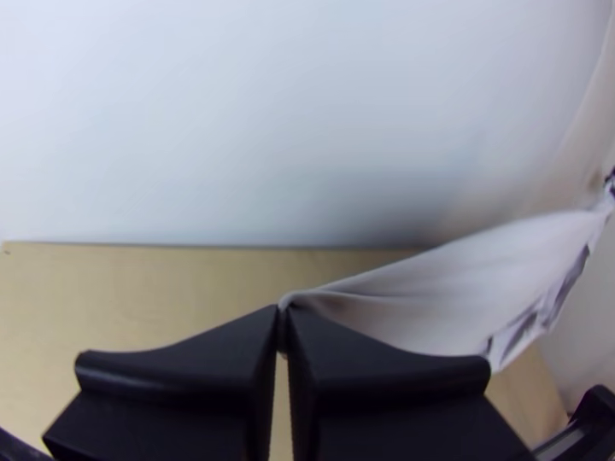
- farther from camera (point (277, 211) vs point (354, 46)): Point (277, 211).
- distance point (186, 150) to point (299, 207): 22.7 centimetres.
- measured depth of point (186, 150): 37.9 centimetres.
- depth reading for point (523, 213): 92.5 centimetres.
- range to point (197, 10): 25.3 centimetres.
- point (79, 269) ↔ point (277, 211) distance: 35.8 centimetres.
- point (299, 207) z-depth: 53.2 centimetres.
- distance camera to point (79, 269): 36.2 centimetres.
